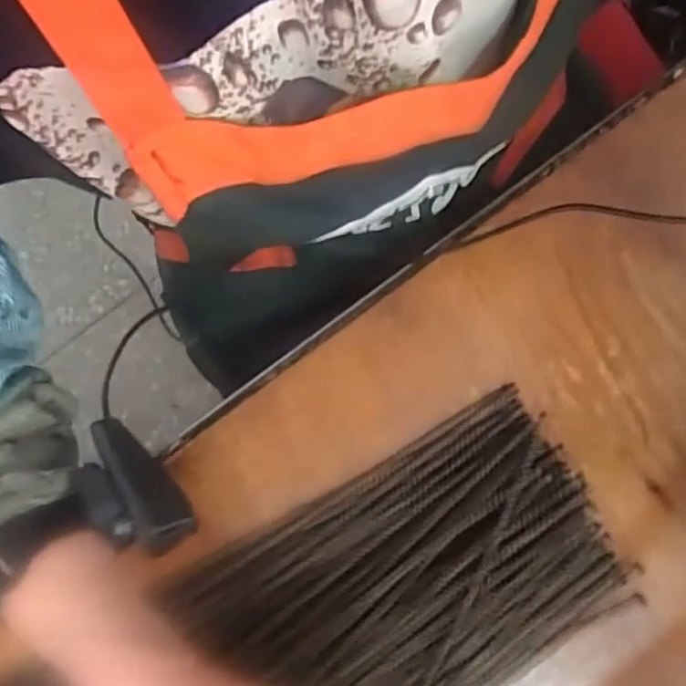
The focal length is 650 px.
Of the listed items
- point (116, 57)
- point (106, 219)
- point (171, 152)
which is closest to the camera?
point (116, 57)

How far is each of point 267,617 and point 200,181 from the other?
23.9cm

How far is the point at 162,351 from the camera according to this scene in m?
1.109

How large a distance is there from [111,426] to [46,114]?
157 mm

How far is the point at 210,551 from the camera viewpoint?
1.238 feet

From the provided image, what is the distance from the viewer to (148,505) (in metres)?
0.309

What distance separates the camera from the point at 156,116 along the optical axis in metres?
0.233

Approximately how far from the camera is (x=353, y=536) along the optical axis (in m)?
0.376

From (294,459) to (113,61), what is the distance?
0.248 m

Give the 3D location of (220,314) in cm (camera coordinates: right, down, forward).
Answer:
(-9.0, -2.1, 47.9)

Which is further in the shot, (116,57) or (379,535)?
(379,535)

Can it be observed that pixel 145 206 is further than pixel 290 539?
No

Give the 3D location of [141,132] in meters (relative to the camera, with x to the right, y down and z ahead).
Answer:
(-0.073, -0.076, 0.237)

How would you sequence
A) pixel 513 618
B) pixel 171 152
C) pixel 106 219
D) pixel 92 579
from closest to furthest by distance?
pixel 171 152, pixel 92 579, pixel 513 618, pixel 106 219

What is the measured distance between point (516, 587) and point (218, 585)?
0.545 ft

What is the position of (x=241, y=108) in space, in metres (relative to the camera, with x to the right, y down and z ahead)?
(-0.038, -0.087, 0.242)

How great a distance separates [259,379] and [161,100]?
8.29 inches

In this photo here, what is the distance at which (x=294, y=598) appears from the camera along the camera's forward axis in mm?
368

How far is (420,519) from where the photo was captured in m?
0.372

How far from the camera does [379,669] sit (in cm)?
35.8

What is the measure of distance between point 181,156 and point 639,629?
0.356m

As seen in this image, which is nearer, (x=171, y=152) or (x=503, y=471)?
(x=171, y=152)

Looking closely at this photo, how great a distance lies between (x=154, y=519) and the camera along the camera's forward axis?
0.307 metres
